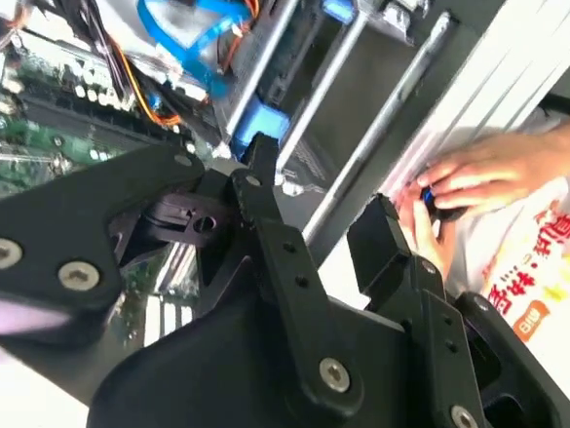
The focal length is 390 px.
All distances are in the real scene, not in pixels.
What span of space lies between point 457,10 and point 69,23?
23.6 cm

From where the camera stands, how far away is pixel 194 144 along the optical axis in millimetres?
370

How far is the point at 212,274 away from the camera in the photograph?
10.7cm

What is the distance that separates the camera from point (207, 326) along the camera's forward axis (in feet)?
0.229

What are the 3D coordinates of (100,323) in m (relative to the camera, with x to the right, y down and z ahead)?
(-0.030, 0.018, 0.063)

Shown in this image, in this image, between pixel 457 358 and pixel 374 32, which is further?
pixel 374 32

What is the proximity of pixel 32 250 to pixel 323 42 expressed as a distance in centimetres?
19.8

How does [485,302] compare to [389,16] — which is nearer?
[485,302]

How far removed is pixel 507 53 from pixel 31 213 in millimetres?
501

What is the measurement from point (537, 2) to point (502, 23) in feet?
0.140

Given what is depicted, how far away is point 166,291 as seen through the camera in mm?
477

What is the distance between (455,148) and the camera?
0.491 meters

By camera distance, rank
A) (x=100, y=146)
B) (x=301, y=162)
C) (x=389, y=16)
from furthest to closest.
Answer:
(x=100, y=146)
(x=301, y=162)
(x=389, y=16)

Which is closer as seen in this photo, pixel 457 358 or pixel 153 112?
pixel 457 358

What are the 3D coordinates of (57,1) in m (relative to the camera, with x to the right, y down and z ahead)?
(-0.139, -0.129, 0.233)

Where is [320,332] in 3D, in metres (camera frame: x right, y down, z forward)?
(0.006, 0.021, 0.069)

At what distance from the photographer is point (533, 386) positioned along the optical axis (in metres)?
0.088

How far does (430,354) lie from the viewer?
0.077m

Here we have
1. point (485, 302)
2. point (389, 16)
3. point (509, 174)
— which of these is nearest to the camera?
point (485, 302)

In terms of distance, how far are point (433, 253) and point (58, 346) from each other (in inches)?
19.04

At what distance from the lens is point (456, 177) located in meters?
0.452

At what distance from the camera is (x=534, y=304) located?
25.08 inches

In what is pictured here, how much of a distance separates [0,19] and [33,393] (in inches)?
10.36
